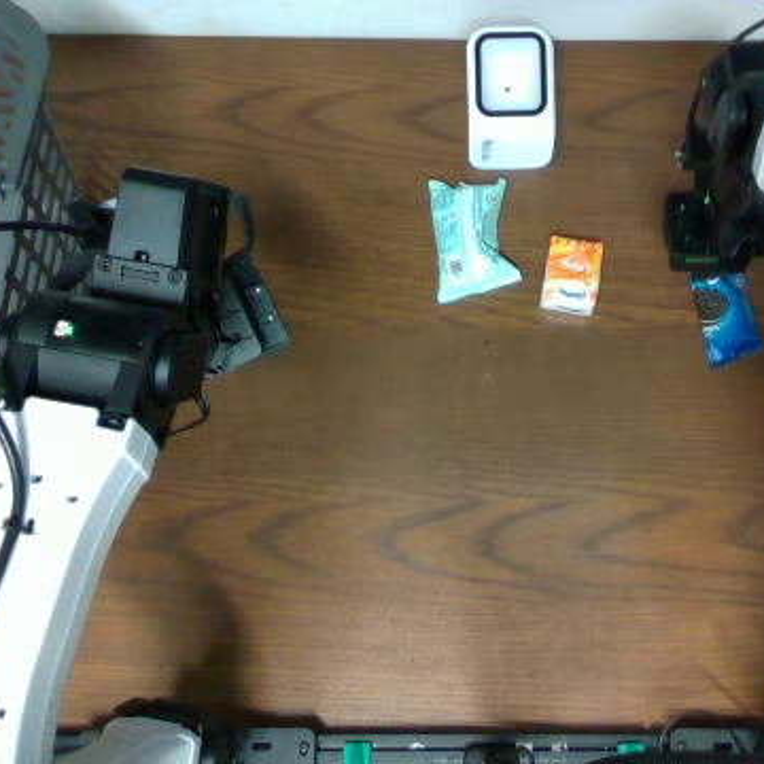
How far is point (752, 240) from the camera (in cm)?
84.3
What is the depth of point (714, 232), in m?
0.831
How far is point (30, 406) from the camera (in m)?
0.444
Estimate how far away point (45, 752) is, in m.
0.426
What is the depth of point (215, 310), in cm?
58.9
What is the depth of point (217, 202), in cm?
53.0
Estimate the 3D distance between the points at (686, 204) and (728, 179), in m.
0.094
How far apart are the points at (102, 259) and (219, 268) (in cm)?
6.4
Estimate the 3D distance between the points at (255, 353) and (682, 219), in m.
0.418
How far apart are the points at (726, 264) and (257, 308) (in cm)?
43.6
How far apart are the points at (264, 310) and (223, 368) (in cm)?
4.7
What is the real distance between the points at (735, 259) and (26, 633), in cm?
66.9
